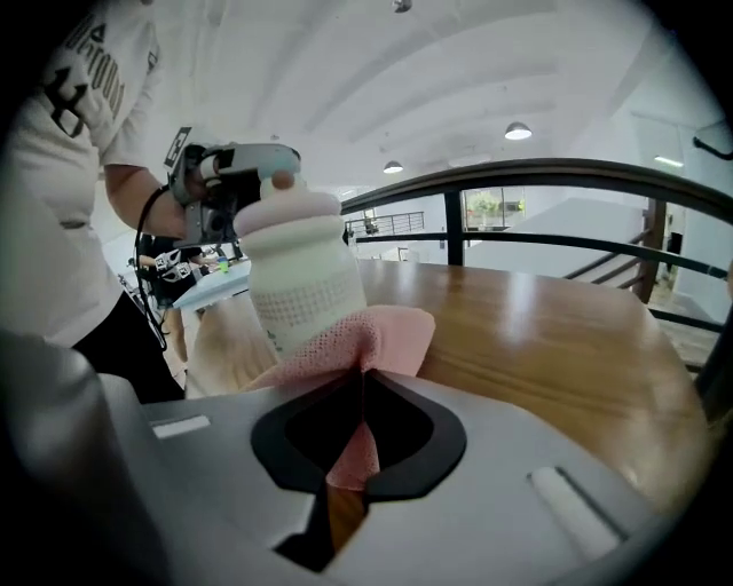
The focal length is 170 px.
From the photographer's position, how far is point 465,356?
0.543 feet

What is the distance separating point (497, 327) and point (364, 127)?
215.94 inches

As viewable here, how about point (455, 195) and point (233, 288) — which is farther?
point (233, 288)

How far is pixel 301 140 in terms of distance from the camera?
12.025ft

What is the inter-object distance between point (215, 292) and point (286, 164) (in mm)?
956

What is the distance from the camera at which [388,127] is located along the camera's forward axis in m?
3.657

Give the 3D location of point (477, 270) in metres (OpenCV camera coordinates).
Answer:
(0.281, -0.040, 0.403)

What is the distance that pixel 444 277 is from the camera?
399 millimetres

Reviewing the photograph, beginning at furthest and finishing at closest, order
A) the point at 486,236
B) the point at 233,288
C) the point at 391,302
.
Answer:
the point at 233,288, the point at 486,236, the point at 391,302

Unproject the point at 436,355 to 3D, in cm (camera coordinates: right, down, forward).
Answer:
(7.7, 7.7, 17.8)

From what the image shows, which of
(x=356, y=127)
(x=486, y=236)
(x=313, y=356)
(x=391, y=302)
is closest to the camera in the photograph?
(x=313, y=356)

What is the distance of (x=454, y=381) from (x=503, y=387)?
47mm

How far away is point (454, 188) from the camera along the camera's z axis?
51.8cm

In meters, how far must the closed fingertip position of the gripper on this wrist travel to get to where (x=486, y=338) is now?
0.169

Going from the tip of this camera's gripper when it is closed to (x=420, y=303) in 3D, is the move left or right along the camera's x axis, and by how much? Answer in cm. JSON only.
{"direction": "right", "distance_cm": 10.1}

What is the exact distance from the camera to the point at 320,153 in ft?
13.997

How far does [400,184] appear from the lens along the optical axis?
65.7 centimetres

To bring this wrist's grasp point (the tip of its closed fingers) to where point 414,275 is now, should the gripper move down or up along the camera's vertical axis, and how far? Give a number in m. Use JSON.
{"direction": "up", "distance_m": 0.083}

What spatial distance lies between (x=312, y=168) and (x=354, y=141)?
150.1cm

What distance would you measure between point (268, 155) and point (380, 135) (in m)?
5.709

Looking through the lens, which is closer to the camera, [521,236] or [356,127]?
[521,236]

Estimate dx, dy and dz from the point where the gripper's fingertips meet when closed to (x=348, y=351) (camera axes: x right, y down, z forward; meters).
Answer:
(-0.006, -0.009, 0.006)

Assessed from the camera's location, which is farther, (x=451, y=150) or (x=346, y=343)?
(x=451, y=150)

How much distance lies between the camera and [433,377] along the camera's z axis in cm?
15.1

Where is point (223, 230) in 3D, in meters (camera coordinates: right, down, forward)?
(-0.175, -0.068, 0.169)

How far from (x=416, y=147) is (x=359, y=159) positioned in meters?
1.880

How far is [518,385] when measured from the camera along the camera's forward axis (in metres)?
0.115
